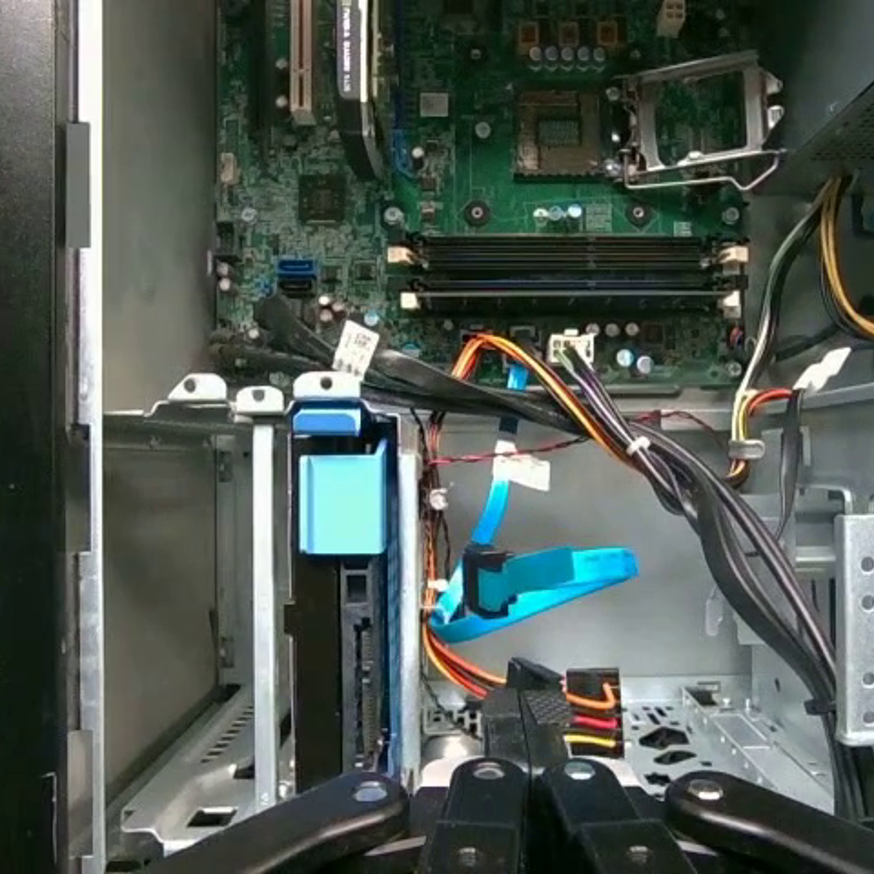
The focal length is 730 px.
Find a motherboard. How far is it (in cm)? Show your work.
Position in the image: (425, 172)
Endpoints: (216, 187), (741, 195)
Size in the image = √((741 − 216)² + (195 − 187)²) = 525 px
True size ≈ 24.2 cm
Depth = focal length × true size / size in the image = 730 × 24.2 / 525 = 33.6 cm
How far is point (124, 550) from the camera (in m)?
0.25
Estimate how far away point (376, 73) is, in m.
0.26
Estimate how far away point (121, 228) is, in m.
0.24
